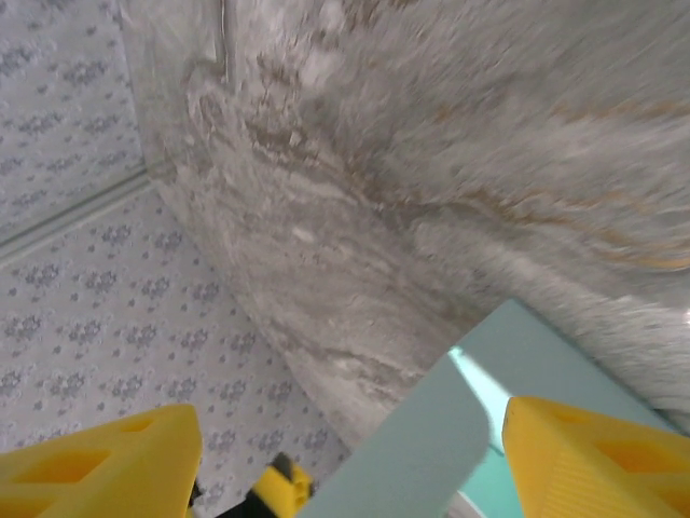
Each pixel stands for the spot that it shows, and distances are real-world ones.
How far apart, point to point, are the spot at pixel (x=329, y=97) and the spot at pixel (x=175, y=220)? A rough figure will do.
26 inches.
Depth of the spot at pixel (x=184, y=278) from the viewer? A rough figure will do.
30 inches.
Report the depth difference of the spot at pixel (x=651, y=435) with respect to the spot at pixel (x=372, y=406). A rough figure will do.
-16 inches.
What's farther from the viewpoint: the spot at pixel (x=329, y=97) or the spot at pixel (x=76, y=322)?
The spot at pixel (x=76, y=322).
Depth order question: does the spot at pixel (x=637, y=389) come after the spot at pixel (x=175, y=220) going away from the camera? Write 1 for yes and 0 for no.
0
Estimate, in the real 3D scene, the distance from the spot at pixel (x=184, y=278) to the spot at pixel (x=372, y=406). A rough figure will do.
18 inches.
